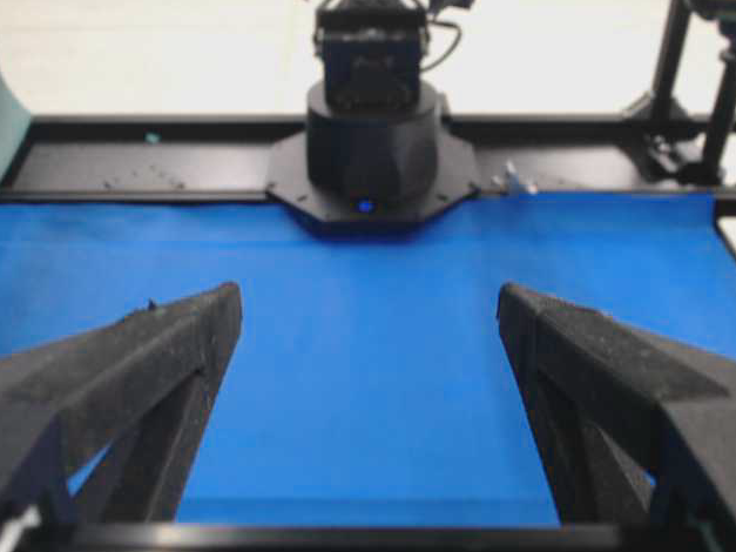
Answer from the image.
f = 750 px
Any idea how far the spot at pixel 176,327 is from the spot at pixel 207,220? Report lengths in m.
Answer:
They're about 0.558 m apart.
the spot at pixel 27,207 vs the spot at pixel 176,327, which is further away
Answer:
I think the spot at pixel 27,207.
Okay, the spot at pixel 59,224 versus the spot at pixel 113,337: which one's closer to the camera?
Answer:
The spot at pixel 113,337, I think.
Tell me whether the spot at pixel 207,220 is closer to the camera than the spot at pixel 564,523.
Answer:
No.
What is the direct line distance between the spot at pixel 564,523 and the spot at pixel 113,337? Report lengths in m.
Answer:
It's about 0.081 m.
How far does the spot at pixel 357,61 lie from the point of view of this shot? Report lengths in m.
Answer:
About 0.632 m.
